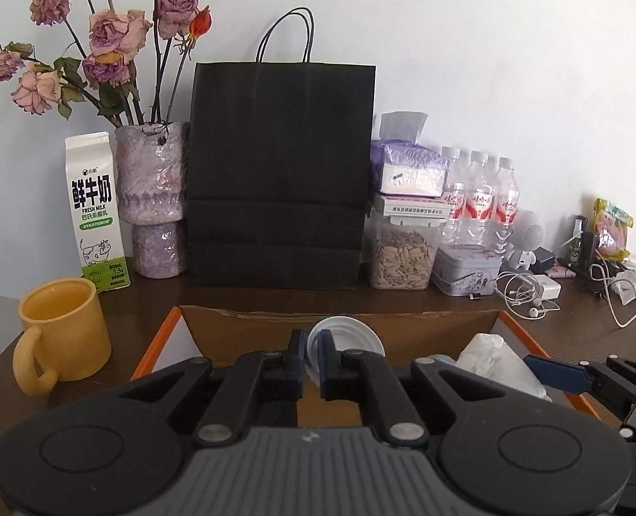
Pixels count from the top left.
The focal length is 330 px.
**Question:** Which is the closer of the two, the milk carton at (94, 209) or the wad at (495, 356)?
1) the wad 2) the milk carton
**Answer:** 1

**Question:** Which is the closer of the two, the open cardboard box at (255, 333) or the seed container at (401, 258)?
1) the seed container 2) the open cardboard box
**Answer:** 2

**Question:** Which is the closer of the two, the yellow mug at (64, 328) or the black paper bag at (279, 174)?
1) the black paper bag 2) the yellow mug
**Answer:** 2

